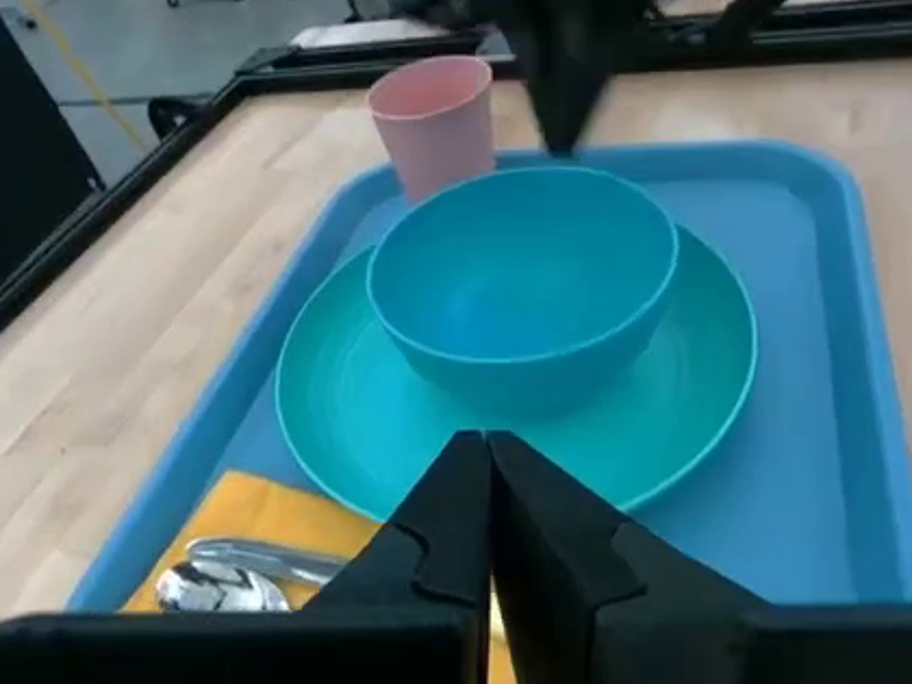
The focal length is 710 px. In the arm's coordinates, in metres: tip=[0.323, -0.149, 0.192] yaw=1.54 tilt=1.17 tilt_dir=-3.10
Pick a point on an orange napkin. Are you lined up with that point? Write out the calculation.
Orange napkin: pixel (259, 509)
Spot straight below the gripper: below the picture
Error right in the picture ~ -0.127 m
Error up in the picture ~ 0.135 m
Picture right, in the arm's axes = (cos(yaw), sin(yaw)) = (cos(1.54), sin(1.54)) = (0.031, 1.000)
Picture up, in the arm's axes = (-sin(yaw), cos(yaw)) = (-1.000, 0.031)
Move = error right * picture right + error up * picture up = -0.127 * (0.031, 1.000) + 0.135 * (-1.000, 0.031) = (-0.139, -0.123) m
Goal = tip + move = (0.323, -0.149) + (-0.139, -0.123) = (0.184, -0.272) m
Length of the move = sqrt((-0.139)**2 + (-0.123)**2) = 0.186 m
Lined up (within 0.02 m)? 0.186 >= 0.02, so no
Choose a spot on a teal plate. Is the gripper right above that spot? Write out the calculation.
Teal plate: pixel (370, 422)
Spot straight below the gripper: below the picture
Error right in the picture ~ -0.072 m
Error up in the picture ~ 0.188 m
Picture right, in the arm's axes = (cos(yaw), sin(yaw)) = (cos(1.54), sin(1.54)) = (0.031, 1.000)
Picture up, in the arm's axes = (-sin(yaw), cos(yaw)) = (-1.000, 0.031)
Move = error right * picture right + error up * picture up = -0.072 * (0.031, 1.000) + 0.188 * (-1.000, 0.031) = (-0.190, -0.066) m
Goal = tip + move = (0.323, -0.149) + (-0.190, -0.066) = (0.133, -0.215) m
Length of the move = sqrt((-0.190)**2 + (-0.066)**2) = 0.201 m
Lined up (within 0.02 m)? 0.201 >= 0.02, so no
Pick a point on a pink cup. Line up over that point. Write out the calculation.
Pink cup: pixel (418, 124)
Spot straight below the gripper: below the picture
Error right in the picture ~ -0.027 m
Error up in the picture ~ 0.330 m
Picture right, in the arm's axes = (cos(yaw), sin(yaw)) = (cos(1.54), sin(1.54)) = (0.031, 1.000)
Picture up, in the arm's axes = (-sin(yaw), cos(yaw)) = (-1.000, 0.031)
Move = error right * picture right + error up * picture up = -0.027 * (0.031, 1.000) + 0.330 * (-1.000, 0.031) = (-0.331, -0.017) m
Goal = tip + move = (0.323, -0.149) + (-0.331, -0.017) = (-0.008, -0.166) m
Length of the move = sqrt((-0.331)**2 + (-0.017)**2) = 0.331 m
Lined up before moving (within 0.02 m)? 0.331 >= 0.02, so no
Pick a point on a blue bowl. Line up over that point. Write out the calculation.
Blue bowl: pixel (524, 268)
Spot straight below the gripper: below the picture
Error right in the picture ~ 0.023 m
Error up in the picture ~ 0.247 m
Picture right, in the arm's axes = (cos(yaw), sin(yaw)) = (cos(1.54), sin(1.54)) = (0.031, 1.000)
Picture up, in the arm's axes = (-sin(yaw), cos(yaw)) = (-1.000, 0.031)
Move = error right * picture right + error up * picture up = 0.023 * (0.031, 1.000) + 0.247 * (-1.000, 0.031) = (-0.246, 0.031) m
Goal = tip + move = (0.323, -0.149) + (-0.246, 0.031) = (0.077, -0.118) m
Length of the move = sqrt((-0.246)**2 + 0.031**2) = 0.248 m
Lined up before moving (within 0.02 m)? 0.248 >= 0.02, so no
